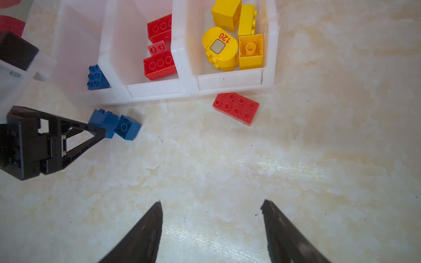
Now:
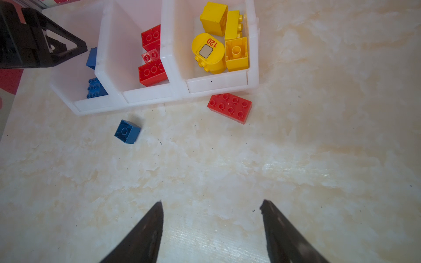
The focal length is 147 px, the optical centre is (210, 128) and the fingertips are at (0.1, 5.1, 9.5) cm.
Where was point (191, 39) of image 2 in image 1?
[202, 33]
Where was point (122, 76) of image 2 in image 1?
[127, 68]
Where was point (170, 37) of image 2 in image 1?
[183, 29]
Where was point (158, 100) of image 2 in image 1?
[164, 96]
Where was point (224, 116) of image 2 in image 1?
[230, 117]
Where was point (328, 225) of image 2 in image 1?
[332, 233]
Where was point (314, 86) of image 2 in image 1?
[323, 91]
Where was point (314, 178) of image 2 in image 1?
[319, 184]
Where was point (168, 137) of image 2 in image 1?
[170, 136]
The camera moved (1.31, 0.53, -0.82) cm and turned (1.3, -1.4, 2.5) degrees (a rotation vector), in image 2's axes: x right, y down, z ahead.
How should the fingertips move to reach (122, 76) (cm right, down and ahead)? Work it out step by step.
Match in image 1: (127, 68)
Lens distortion: small
With the camera's turn undone = (127, 68) rotated by (-1.3, 1.4, -2.5) degrees = (130, 76)
Parallax in x = 130 − 122 = 8 px, too small to triangulate
Estimated depth ≈ 25.7 cm
Right of the camera ≈ -15.4 cm
Down from the camera ≈ -8.4 cm
Offset = (right, down, depth) − fingertips = (-15.4, -8.4, 25.7) − (0.1, 5.1, 9.5) = (-15.5, -13.5, 16.2) cm
Would the fingertips close on that exact spot? no
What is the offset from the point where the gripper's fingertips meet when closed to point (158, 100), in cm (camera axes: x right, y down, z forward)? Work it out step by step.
Match in image 1: (164, 96)
Lens distortion: small
With the camera's turn undone = (164, 96) rotated by (-1.3, 1.4, -2.5) degrees = (167, 102)
Parallax in x = 167 − 158 = 9 px, too small to triangulate
Estimated depth ≈ 25.1 cm
Right of the camera ≈ -8.9 cm
Down from the camera ≈ -4.4 cm
Offset = (right, down, depth) − fingertips = (-8.9, -4.4, 25.1) − (0.1, 5.1, 9.5) = (-9.0, -9.5, 15.6) cm
Would the fingertips close on that exact spot? no
